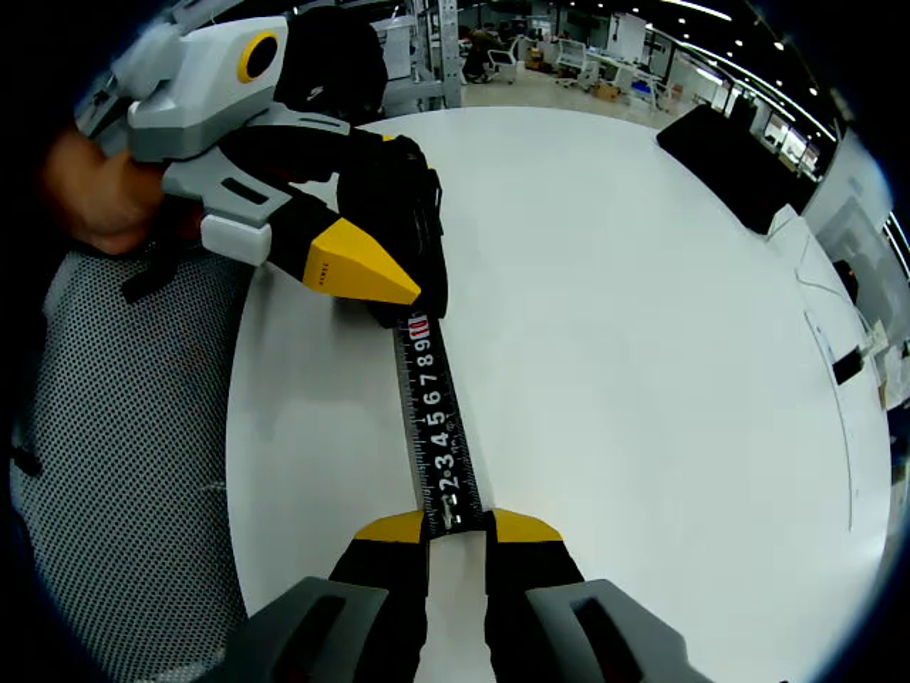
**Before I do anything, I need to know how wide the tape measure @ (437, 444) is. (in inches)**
0.9 inches.

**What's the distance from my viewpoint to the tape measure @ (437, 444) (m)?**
0.117 metres.

